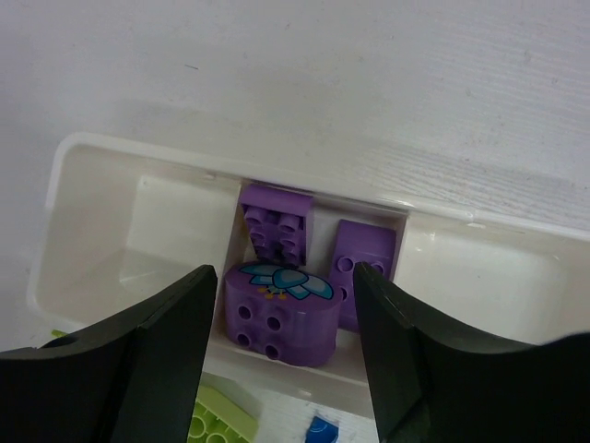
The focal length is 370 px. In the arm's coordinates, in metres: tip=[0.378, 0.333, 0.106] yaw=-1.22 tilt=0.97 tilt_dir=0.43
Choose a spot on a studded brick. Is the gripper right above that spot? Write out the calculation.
Studded brick: at (277, 221)
Where the gripper would land: (298, 267)
Gap right in the picture ≈ -0.007 m
Gap up in the picture ≈ 0.023 m
Picture right, in the arm's axes = (cos(yaw), sin(yaw)) = (cos(-1.22), sin(-1.22)) = (0.344, -0.939)
Picture up, in the arm's axes = (-sin(yaw), cos(yaw)) = (0.939, 0.344)
Move = gap right * picture right + gap up * picture up = -0.007 * (0.344, -0.939) + 0.023 * (0.939, 0.344) = (0.019, 0.014) m
Target = tip + move = (0.378, 0.333) + (0.019, 0.014) = (0.397, 0.347) m
Length of the move = sqrt(0.019^2 + 0.014^2) = 0.024 m
Lined up (within 0.02 m)? 0.024 >= 0.02, so no
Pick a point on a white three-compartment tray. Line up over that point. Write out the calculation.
White three-compartment tray: at (83, 157)
Where the gripper would land: (298, 267)
Gap right in the picture ≈ -0.107 m
Gap up in the picture ≈ 0.058 m
Picture right, in the arm's axes = (cos(yaw), sin(yaw)) = (cos(-1.22), sin(-1.22)) = (0.344, -0.939)
Picture up, in the arm's axes = (-sin(yaw), cos(yaw)) = (0.939, 0.344)
Move = gap right * picture right + gap up * picture up = -0.107 * (0.344, -0.939) + 0.058 * (0.939, 0.344) = (0.018, 0.120) m
Target = tip + move = (0.378, 0.333) + (0.018, 0.120) = (0.396, 0.453) m
Length of the move = sqrt(0.018^2 + 0.120^2) = 0.121 m
Lined up already (within 0.02 m)? 0.121 >= 0.02, so no
